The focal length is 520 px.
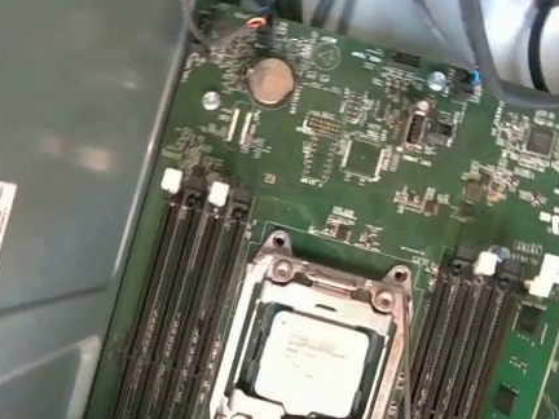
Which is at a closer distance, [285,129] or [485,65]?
[485,65]

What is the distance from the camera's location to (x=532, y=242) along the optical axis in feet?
0.744

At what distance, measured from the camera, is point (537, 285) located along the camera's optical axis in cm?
20.5

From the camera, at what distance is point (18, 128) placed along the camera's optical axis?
0.407 feet

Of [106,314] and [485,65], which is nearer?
[485,65]

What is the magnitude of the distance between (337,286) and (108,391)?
0.113 metres

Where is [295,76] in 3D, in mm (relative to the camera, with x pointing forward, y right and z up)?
(232, 7, 59)

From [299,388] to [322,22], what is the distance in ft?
0.555

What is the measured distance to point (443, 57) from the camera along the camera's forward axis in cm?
24.5

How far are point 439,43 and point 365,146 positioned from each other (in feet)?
0.212

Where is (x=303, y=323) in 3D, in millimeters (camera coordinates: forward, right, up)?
(217, 10, -49)

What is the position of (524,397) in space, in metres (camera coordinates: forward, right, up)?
(0.195, 0.096, -0.073)

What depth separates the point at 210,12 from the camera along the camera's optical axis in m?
0.234

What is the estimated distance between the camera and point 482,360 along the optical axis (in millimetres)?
221

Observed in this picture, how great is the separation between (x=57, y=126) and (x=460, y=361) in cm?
18.5

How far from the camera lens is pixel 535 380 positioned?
19.3 centimetres

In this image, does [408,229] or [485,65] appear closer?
[485,65]

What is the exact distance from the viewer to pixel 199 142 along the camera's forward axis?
0.231 metres

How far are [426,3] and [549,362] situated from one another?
16.9 cm

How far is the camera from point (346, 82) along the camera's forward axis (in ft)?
0.762

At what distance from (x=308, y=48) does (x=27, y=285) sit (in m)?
0.154
